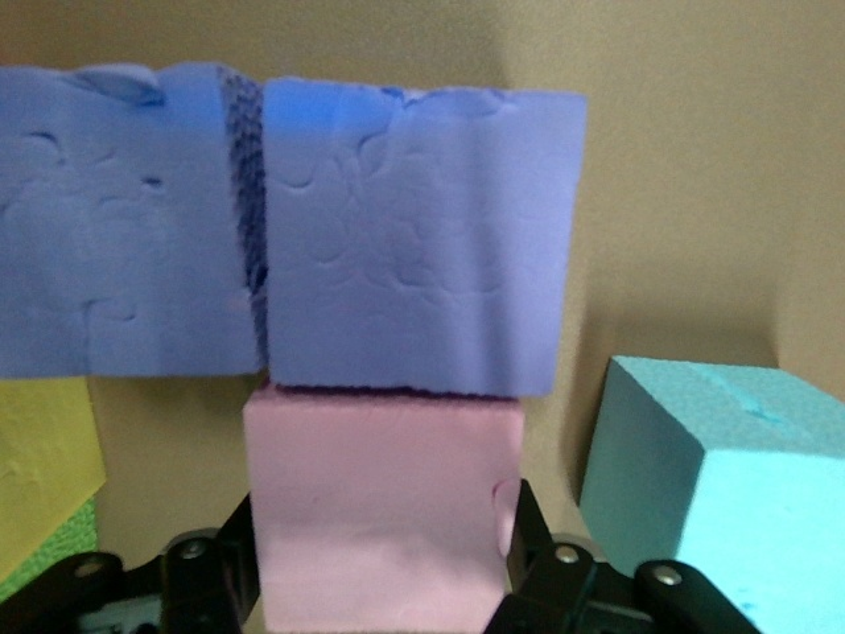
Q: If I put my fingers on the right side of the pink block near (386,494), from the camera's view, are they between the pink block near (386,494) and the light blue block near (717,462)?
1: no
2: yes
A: 2
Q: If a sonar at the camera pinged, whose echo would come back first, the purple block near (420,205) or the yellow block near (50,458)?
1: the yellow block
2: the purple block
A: 2
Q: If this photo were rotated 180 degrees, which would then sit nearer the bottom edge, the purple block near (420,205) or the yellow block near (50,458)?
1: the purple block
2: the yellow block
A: 1
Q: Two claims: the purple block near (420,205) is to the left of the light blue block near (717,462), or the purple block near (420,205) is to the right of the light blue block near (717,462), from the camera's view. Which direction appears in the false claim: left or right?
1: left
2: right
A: 2
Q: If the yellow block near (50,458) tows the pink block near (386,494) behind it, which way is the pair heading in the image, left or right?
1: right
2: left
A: 2
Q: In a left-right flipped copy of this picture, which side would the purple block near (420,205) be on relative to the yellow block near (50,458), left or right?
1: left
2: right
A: 1
